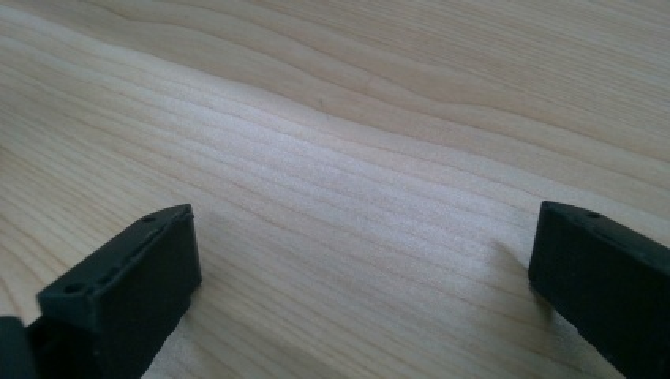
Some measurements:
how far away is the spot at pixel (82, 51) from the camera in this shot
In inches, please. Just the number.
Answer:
5.4
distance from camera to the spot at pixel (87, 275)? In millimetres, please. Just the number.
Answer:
54
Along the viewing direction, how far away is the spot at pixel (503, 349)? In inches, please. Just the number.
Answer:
3.5
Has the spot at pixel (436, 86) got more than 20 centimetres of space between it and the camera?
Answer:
no
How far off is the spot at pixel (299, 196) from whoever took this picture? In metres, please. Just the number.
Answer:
0.108
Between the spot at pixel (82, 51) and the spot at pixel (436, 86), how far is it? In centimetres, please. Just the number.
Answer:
14.2
